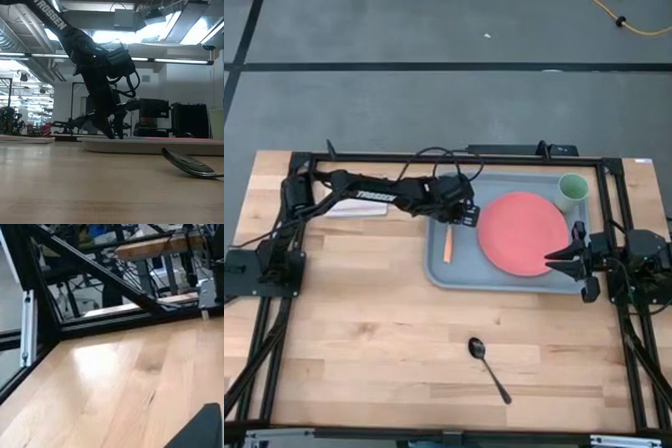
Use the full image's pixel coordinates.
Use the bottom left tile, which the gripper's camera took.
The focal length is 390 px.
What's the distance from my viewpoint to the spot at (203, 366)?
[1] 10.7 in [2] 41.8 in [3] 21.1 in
3

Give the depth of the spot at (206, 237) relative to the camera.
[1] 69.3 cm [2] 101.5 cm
1

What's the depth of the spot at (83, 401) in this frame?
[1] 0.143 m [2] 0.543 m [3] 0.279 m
2

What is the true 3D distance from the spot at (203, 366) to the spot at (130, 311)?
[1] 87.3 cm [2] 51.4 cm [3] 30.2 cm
3

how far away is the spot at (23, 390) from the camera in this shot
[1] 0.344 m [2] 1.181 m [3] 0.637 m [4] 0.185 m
3

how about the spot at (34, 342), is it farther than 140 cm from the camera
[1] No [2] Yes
1

